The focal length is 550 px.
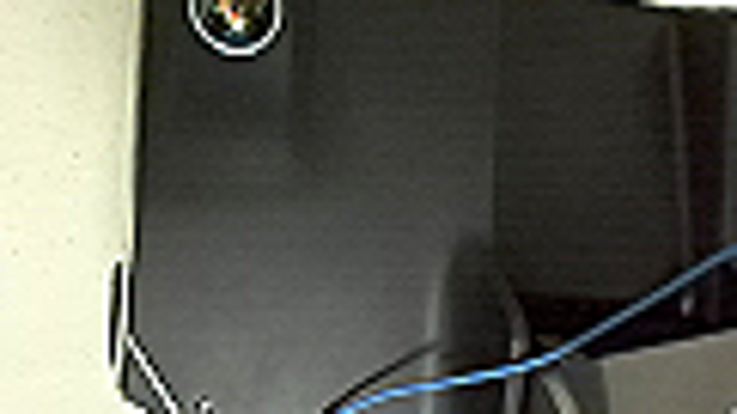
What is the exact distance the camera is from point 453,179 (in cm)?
35.9

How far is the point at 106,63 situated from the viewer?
581 mm

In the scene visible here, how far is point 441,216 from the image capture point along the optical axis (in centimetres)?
35.5

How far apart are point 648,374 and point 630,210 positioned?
167 millimetres

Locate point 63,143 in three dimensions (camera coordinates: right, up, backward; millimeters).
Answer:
(-320, 67, -577)

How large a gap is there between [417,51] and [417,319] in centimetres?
17.1

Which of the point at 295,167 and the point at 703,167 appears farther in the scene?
the point at 703,167

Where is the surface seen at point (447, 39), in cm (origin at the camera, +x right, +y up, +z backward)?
(5.1, 10.8, -36.3)

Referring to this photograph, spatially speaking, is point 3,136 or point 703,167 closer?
point 703,167

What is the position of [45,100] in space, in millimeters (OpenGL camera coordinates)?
(-334, 110, -571)

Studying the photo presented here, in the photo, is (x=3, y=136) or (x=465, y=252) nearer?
(x=465, y=252)

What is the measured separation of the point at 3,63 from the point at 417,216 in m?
0.477

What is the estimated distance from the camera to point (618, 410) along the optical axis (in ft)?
0.991

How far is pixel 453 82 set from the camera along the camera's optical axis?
0.362m

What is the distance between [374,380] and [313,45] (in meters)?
0.210

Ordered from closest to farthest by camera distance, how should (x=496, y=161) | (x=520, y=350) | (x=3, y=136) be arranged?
(x=520, y=350) → (x=496, y=161) → (x=3, y=136)

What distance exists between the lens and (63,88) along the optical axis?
57.3 cm

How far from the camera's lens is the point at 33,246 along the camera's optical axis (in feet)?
1.897

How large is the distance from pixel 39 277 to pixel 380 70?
17.93 inches

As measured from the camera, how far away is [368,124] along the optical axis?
0.349 meters

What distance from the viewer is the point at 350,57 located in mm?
348

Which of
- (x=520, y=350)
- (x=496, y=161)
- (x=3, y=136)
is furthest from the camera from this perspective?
(x=3, y=136)

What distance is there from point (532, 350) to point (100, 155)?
0.485 meters
